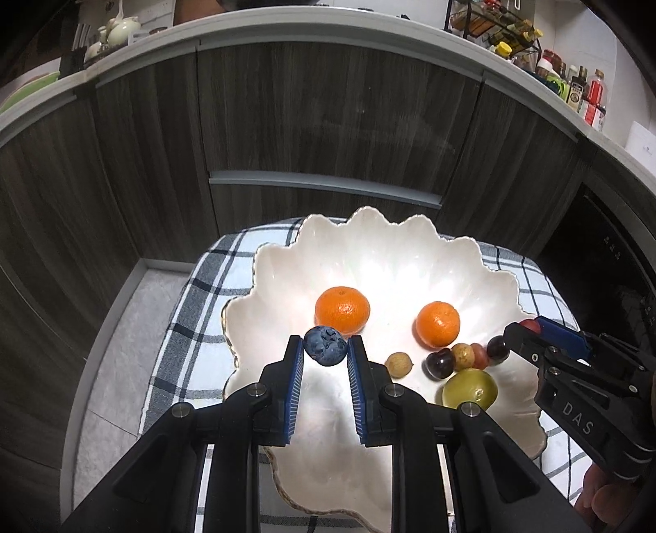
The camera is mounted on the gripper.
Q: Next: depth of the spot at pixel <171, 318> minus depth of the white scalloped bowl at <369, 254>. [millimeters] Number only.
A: -49
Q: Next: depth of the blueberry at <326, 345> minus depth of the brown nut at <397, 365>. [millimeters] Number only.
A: -75
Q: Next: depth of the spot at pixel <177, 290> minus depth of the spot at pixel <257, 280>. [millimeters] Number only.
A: 621
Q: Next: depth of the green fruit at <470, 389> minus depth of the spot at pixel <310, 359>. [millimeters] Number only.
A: -51
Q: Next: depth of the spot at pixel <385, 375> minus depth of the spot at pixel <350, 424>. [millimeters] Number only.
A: -82
